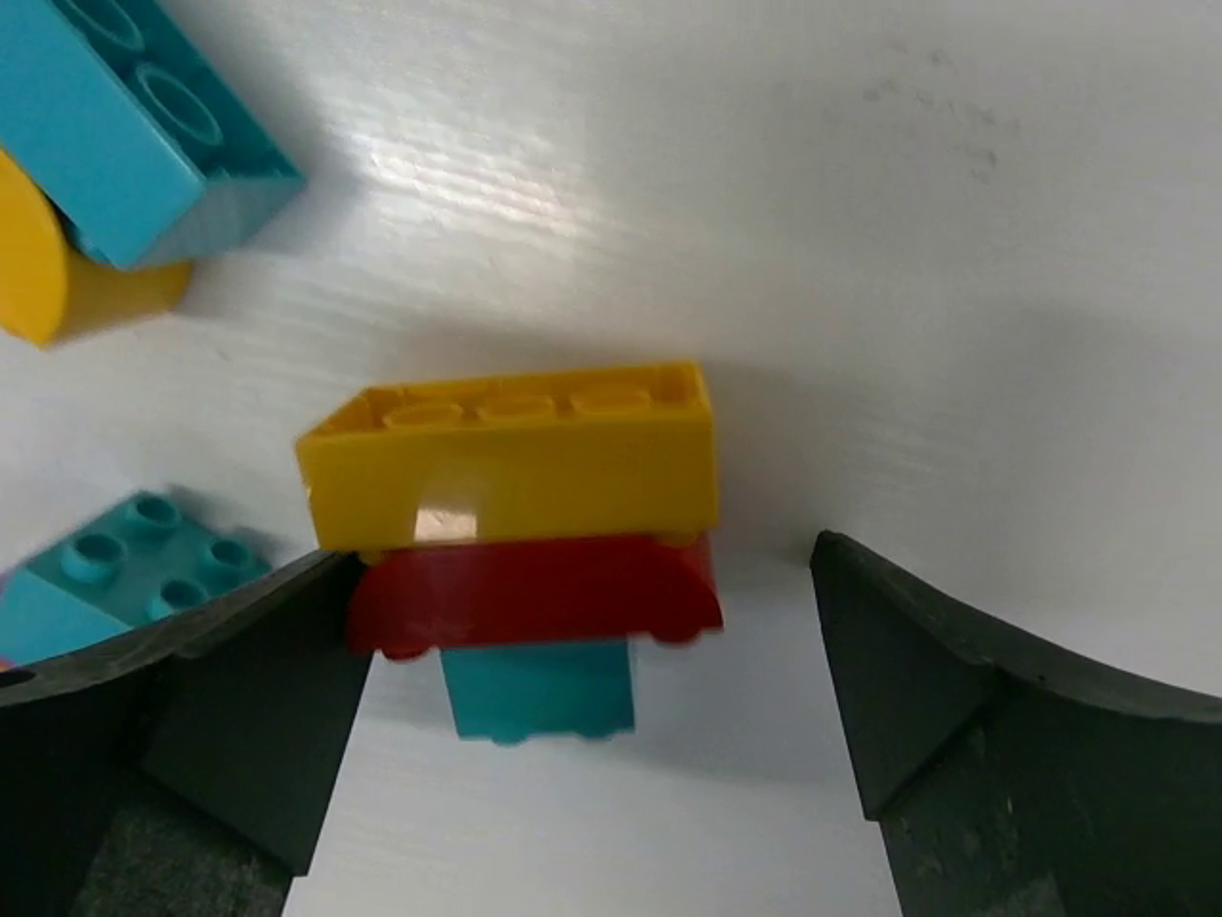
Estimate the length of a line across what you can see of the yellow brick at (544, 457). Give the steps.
Physical size: about 6.1 cm
Endpoints: (304, 476), (713, 445)
Size in the image = sqrt((713 - 304)^2 + (476 - 445)^2) = 410 px
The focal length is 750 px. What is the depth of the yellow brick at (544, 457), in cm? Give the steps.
Distance = focal length * physical size / size in the image = 750 * 6.1 / 410 = 11.2 cm
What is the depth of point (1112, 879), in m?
0.062
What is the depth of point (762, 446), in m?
0.144
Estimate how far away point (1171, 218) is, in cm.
12.8
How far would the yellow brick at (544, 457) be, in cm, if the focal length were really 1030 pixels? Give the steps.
Distance = focal length * physical size / size in the image = 1030 * 6.1 / 410 = 15.3 cm
